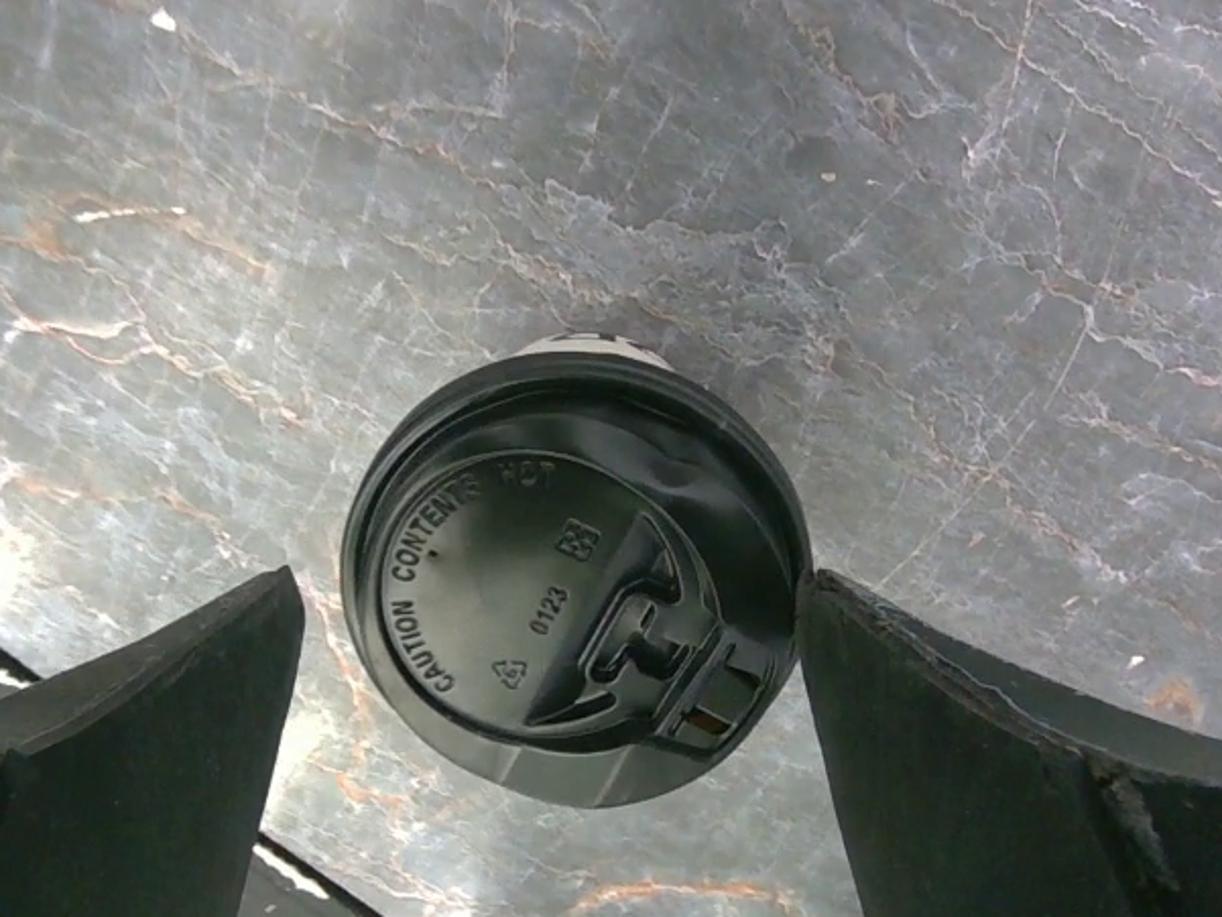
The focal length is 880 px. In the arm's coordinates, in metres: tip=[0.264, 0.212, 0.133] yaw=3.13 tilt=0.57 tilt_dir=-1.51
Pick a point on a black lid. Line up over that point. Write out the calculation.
Black lid: pixel (580, 547)
Where the gripper would land: (546, 582)
Offset right in the image ≈ 0.006 m
Offset up in the image ≈ 0.007 m
Image right, in the arm's axes = (cos(yaw), sin(yaw)) = (cos(3.13), sin(3.13)) = (-1.000, 0.012)
Image up, in the arm's axes = (-sin(yaw), cos(yaw)) = (-0.012, -1.000)
Move = offset right × image right + offset up × image up = 0.006 × (-1.000, 0.012) + 0.007 × (-0.012, -1.000) = (-0.006, -0.007) m
New position = tip + move = (0.264, 0.212) + (-0.006, -0.007) = (0.258, 0.205) m
Distance to move = √((-0.006)² + (-0.007)²) = 0.009 m
Lined up before moving (within 0.02 m)? 0.009 < 0.02, so yes
